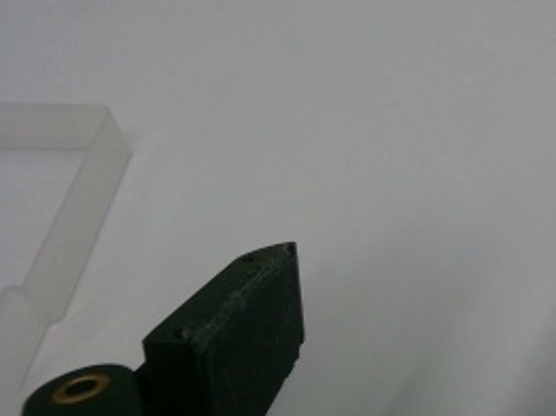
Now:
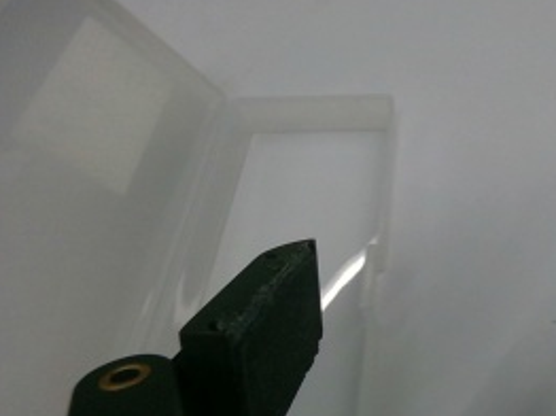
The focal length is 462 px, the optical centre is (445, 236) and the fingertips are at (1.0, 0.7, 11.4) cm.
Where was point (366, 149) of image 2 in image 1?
[55, 174]
